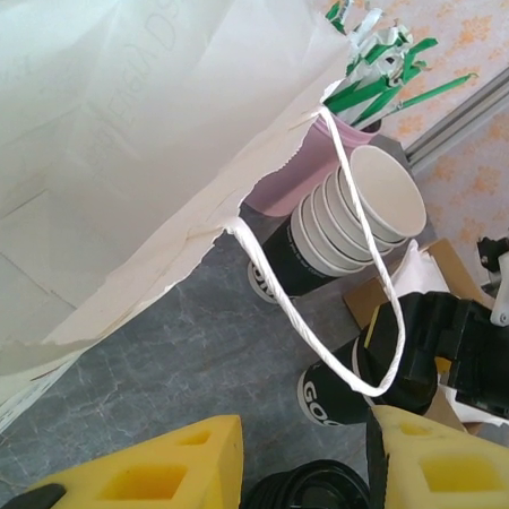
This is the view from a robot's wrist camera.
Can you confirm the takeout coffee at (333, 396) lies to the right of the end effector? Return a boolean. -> true
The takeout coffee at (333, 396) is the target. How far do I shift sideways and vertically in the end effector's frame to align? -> right: 21 mm and down: 203 mm
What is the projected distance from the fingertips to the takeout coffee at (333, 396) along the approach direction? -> 236 mm
